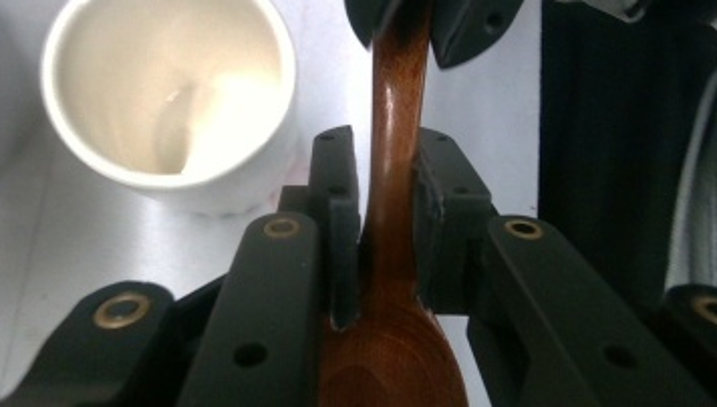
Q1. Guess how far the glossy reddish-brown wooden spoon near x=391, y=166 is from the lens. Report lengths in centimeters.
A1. 10 centimeters.

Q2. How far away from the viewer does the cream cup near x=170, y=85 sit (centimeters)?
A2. 17 centimeters.

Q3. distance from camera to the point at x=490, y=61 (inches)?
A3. 8 inches.

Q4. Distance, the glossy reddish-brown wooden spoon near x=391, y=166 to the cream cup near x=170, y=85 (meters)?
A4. 0.11 meters.

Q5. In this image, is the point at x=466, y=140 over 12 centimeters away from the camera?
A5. Yes.

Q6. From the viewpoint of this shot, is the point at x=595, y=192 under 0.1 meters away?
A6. No.

